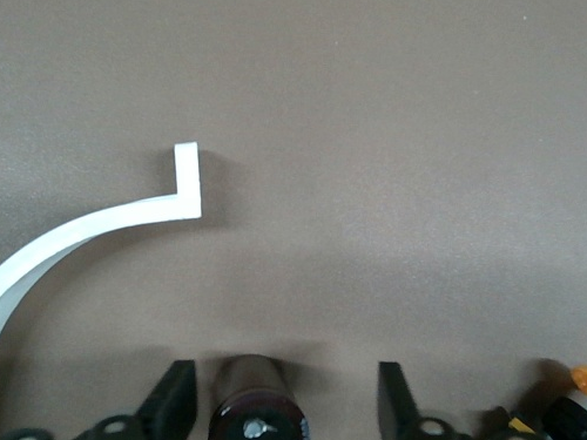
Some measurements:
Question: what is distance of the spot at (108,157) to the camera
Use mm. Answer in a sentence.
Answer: The distance from the camera to the spot at (108,157) is 170 millimetres.

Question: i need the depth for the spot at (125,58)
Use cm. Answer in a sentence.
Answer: The distance from the camera to the spot at (125,58) is 17.3 centimetres.

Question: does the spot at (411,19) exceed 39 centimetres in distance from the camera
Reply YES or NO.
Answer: NO

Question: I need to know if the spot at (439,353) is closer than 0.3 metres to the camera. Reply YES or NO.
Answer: YES

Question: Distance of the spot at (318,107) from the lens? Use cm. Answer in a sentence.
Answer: Along the camera's viewing axis, the spot at (318,107) is 18.3 centimetres out.

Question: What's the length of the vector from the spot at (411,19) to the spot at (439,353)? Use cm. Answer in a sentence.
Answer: The 3D distance between the spot at (411,19) and the spot at (439,353) comes to 14.1 centimetres.

